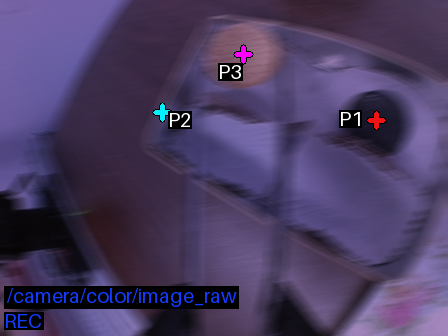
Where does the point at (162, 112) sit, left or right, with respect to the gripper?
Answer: Left.
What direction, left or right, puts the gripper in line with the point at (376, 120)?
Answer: Right.
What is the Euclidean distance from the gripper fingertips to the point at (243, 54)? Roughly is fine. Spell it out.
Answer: One hundred thirty-six millimetres.
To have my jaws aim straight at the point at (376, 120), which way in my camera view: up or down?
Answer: Up.
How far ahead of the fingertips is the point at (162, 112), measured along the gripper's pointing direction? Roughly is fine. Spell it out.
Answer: One hundred seven millimetres.
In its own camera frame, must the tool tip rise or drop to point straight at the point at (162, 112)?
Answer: Up.
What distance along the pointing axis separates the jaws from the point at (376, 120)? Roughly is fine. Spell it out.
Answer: Seventy-three millimetres.
